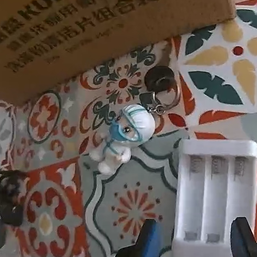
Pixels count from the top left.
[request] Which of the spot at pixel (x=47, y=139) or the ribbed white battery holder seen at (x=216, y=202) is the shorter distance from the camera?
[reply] ribbed white battery holder seen at (x=216, y=202)
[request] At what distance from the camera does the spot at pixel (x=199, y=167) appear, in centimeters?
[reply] 14.8
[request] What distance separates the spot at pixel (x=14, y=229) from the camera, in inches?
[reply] 8.9
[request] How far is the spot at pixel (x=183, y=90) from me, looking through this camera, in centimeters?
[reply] 17.4
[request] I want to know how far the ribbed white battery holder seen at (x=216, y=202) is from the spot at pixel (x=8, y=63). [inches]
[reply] 7.5
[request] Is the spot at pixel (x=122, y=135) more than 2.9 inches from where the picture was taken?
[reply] yes
